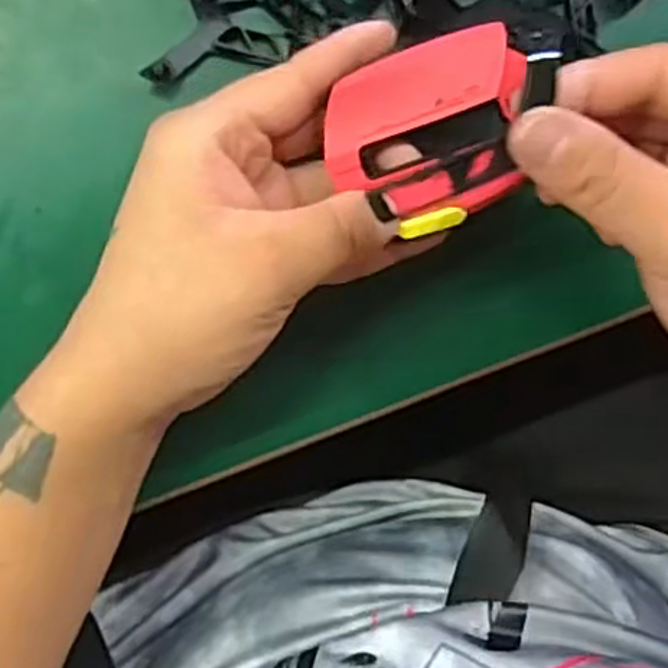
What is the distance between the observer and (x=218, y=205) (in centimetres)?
29.4

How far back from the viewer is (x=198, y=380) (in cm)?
29.7

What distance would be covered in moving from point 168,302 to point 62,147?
104 mm

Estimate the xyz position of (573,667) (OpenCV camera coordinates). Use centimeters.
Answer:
(8.5, 11.7, 33.0)

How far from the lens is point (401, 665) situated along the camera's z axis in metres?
0.34

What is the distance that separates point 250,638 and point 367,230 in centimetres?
17.9

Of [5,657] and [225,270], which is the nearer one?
[225,270]

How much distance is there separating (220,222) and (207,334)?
3.5 cm

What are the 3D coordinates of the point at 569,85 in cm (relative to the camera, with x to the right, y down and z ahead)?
(7.1, -7.5, 26.9)

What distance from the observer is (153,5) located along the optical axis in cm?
35.4

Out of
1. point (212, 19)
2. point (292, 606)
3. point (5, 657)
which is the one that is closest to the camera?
point (5, 657)

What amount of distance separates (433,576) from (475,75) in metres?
0.21

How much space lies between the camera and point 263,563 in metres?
0.42

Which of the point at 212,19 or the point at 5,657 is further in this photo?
the point at 212,19

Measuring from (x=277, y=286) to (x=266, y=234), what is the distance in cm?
1.7

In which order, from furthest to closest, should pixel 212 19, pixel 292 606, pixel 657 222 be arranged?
pixel 292 606 > pixel 212 19 > pixel 657 222

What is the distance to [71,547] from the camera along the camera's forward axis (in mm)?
315

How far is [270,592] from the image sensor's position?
1.294ft

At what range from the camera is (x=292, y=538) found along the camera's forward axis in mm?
430

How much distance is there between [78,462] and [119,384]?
0.03 m

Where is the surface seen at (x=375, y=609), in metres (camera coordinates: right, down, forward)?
(0.017, 0.109, 0.375)

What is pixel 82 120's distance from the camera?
352 millimetres
